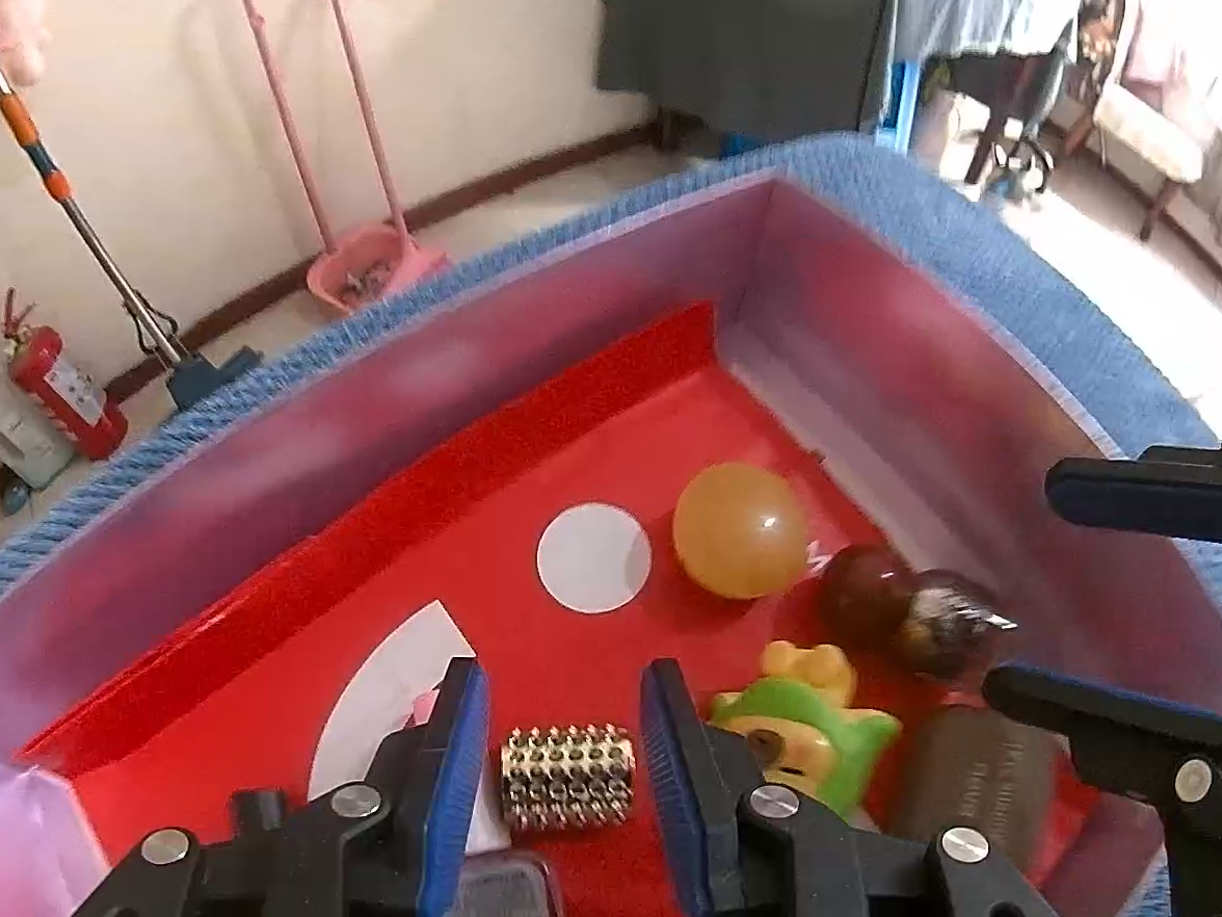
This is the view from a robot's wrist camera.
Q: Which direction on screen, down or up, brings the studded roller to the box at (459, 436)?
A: up
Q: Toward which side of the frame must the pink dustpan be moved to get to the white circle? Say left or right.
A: right
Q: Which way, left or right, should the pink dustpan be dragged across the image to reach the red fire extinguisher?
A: left
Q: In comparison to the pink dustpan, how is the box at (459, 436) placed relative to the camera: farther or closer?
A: closer
